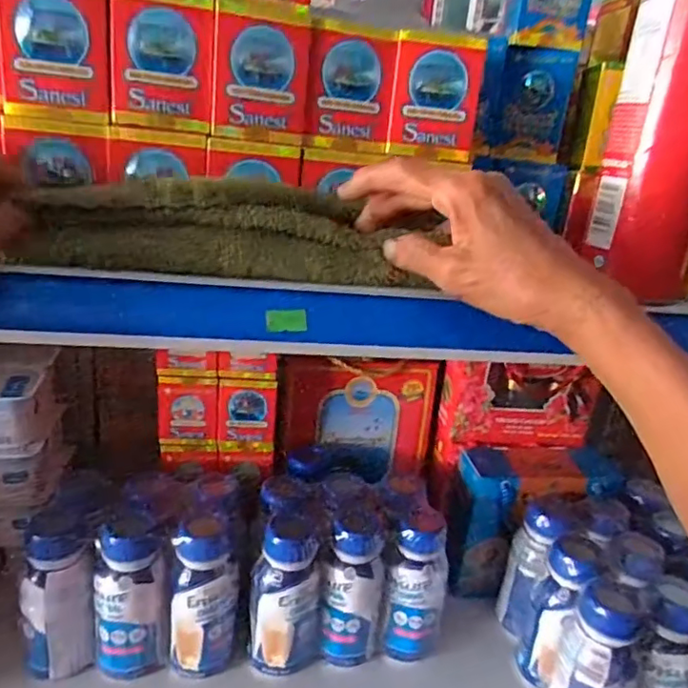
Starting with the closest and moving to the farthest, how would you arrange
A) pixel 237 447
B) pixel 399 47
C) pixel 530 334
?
1. pixel 530 334
2. pixel 399 47
3. pixel 237 447

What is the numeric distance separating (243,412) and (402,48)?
1.155ft

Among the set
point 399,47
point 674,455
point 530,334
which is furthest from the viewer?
point 399,47

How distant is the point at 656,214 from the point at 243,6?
0.922 ft

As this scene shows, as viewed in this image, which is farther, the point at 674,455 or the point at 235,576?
the point at 235,576

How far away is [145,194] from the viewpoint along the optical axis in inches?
12.27

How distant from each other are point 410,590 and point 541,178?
35.6 cm

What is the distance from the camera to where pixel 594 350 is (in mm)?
273

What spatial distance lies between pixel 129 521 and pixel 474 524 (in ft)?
1.089

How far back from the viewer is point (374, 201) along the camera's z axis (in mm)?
340

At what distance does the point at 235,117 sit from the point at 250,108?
10 millimetres

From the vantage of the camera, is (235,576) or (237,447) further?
(237,447)

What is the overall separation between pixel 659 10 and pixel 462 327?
8.60 inches

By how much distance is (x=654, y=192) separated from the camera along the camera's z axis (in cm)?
36.5

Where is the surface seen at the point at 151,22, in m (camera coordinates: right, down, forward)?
(-0.108, -0.179, 0.323)

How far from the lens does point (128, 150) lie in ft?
1.086

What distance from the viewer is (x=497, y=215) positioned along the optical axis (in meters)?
0.285

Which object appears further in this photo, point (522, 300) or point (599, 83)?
point (599, 83)

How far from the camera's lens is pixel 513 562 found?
0.563 meters

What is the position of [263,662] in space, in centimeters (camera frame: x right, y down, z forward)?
(-7.0, 27.5, 50.0)

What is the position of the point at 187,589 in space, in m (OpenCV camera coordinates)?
(-0.127, 0.198, 0.468)

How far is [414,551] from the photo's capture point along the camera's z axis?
1.626ft

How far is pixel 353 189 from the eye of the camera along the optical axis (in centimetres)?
32.1
